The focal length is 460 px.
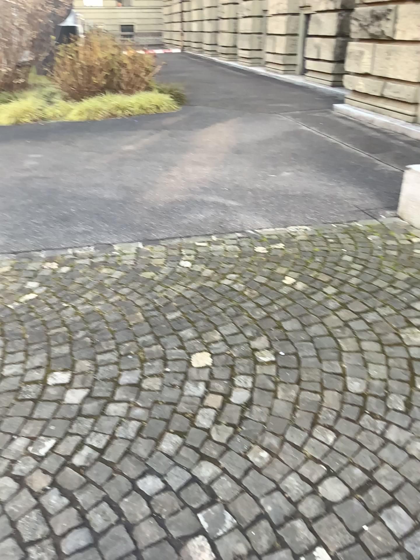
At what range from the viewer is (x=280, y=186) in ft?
15.2

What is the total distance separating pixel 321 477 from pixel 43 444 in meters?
1.05

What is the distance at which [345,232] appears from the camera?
3.60m

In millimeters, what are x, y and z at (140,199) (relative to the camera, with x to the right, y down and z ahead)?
(-621, -672, 4176)

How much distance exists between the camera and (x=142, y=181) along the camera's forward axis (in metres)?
4.80

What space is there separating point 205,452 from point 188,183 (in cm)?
342

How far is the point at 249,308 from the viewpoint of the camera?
265 cm

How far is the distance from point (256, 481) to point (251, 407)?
37cm

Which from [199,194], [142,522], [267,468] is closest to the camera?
[142,522]

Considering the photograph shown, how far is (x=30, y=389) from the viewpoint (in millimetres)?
2074

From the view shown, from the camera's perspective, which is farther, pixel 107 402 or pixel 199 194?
pixel 199 194

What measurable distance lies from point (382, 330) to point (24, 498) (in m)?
1.81

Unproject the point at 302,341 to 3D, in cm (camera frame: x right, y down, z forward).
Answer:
(47, 34, 237)

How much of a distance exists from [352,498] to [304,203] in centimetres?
298

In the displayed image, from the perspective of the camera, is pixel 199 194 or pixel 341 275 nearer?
pixel 341 275

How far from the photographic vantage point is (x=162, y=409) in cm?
196

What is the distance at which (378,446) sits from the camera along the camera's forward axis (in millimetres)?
1769

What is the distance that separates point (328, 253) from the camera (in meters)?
3.27

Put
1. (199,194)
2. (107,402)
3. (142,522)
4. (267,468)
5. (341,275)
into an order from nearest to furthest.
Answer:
1. (142,522)
2. (267,468)
3. (107,402)
4. (341,275)
5. (199,194)

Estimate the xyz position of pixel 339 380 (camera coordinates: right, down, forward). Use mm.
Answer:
(586, 481, 2096)

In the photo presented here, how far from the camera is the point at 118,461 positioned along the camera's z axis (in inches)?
67.7

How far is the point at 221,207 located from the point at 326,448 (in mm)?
2669
